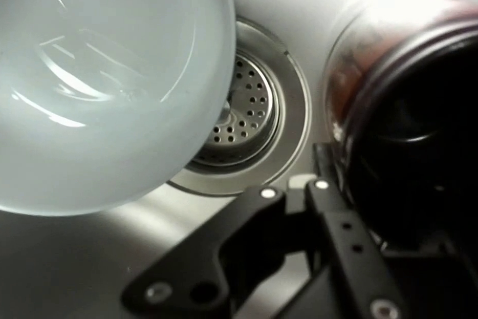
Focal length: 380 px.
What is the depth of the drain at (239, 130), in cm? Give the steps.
Real size ≈ 7.0 cm
Endpoints: (225, 166), (265, 69)
Apparent size = sqrt((265 - 225)^2 + (166 - 69)^2) = 105 px
Distance from the camera = focal length * real size / apparent size = 380 * 7.0 / 105 = 25.3 cm
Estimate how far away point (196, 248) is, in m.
0.10
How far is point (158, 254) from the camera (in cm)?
26.9
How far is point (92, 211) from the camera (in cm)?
18.7
